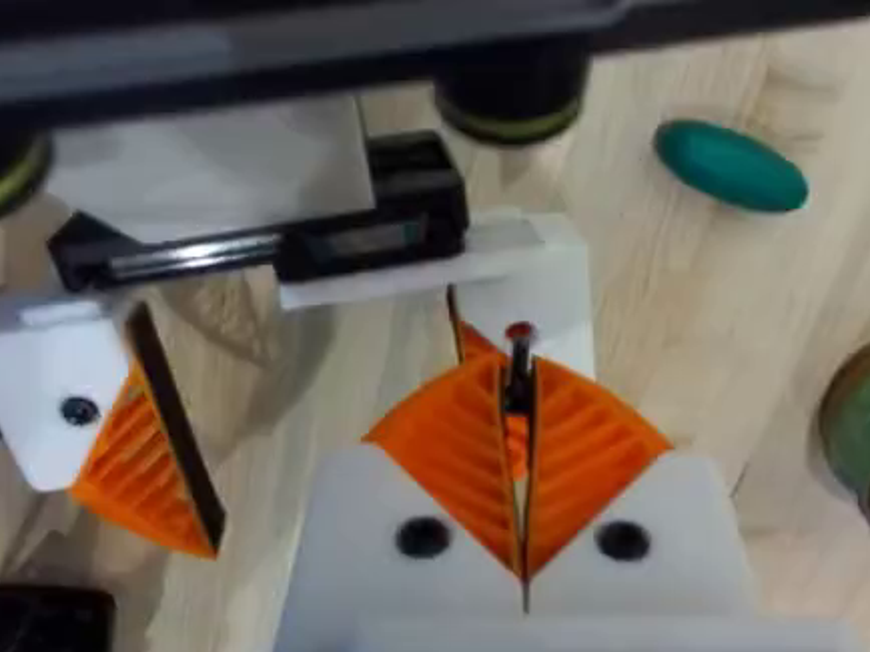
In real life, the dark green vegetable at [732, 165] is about 0.089 m long.
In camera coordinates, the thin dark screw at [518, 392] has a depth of 0.188 m.
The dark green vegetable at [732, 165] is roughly 0.034 m across.
